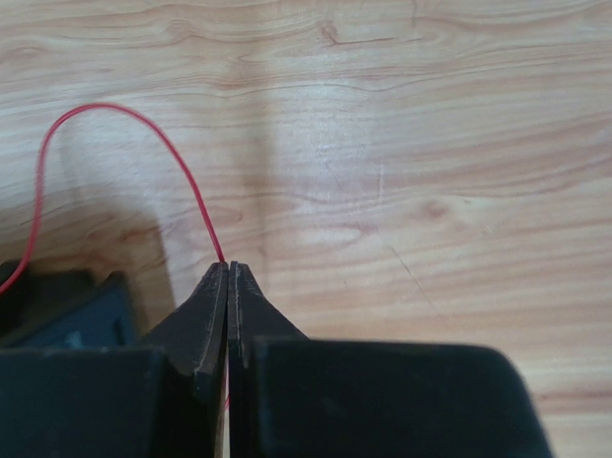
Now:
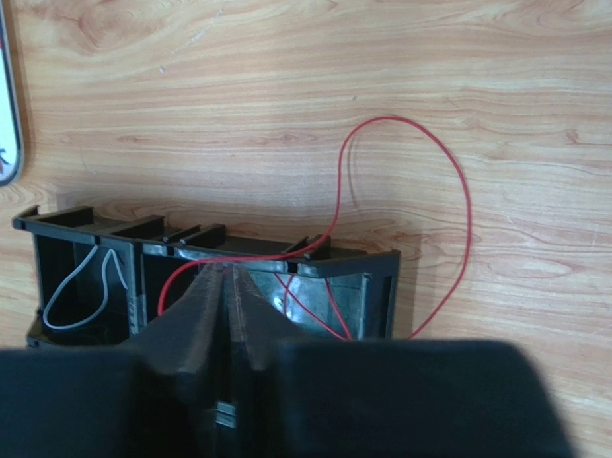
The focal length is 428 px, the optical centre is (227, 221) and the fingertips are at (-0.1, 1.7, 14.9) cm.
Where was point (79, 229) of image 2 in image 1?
out of view
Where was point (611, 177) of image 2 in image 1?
[389, 92]
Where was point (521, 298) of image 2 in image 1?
[309, 282]
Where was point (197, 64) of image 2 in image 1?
out of view
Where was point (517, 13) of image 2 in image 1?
out of view
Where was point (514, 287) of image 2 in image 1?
[298, 270]
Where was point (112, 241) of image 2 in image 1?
out of view
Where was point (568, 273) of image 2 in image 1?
[359, 238]
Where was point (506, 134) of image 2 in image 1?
[238, 44]
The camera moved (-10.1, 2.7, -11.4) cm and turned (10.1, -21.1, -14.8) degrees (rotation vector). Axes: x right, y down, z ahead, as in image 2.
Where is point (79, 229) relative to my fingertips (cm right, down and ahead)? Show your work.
Same point in image 1: out of view, so can't triangulate
Depth by eye ≈ 33.3 cm
Right of the camera = (x - centre x) * depth / focal length = (79 - 227) * 33.3 / 428 = -11.5 cm
Down from the camera = (y - centre y) * depth / focal length = (229 - 221) * 33.3 / 428 = 0.6 cm
Offset = (right, down, depth) - fingertips = (-11.5, 0.6, 33.3) - (-0.1, 1.7, 14.9) = (-11.4, -1.1, 18.4) cm
Is that point where the fingertips would close? no
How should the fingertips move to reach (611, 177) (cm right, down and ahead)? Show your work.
Same point in image 1: (389, 92)
Lens distortion: small
Corrected for the turn = (389, 92) rotated by (-10.1, 21.1, 14.8) degrees = (626, 227)
Parallax in y = 227 - 177 = 50 px
Pixels from centre = 227 - 221 = 6 px
Depth = (focal length * move down - pixels from centre * move ahead) / parallax = (428 * 2.7 - 6 * (-11.4)) / 50 = (1155.6 - (-68.4)) / 50 = 1224 / 50 = 24.5 cm
Right of the camera ≈ 22.3 cm
Down from the camera ≈ -2.5 cm
Offset = (right, down, depth) - fingertips = (22.3, -2.5, 24.5) - (-0.1, 1.7, 14.9) = (22.4, -4.2, 9.6) cm
Is that point where the fingertips would close? no
